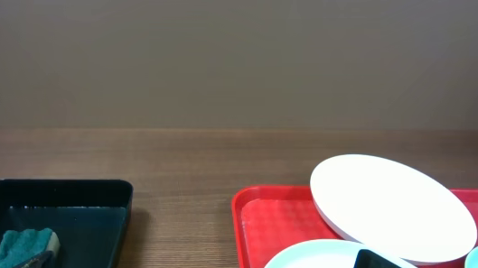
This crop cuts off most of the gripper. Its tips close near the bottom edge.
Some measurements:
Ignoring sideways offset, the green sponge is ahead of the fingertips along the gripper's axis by 7 inches.
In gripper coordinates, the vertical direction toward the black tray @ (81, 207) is down.
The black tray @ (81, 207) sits 13 inches from the gripper's fingertips.
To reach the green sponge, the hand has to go left.
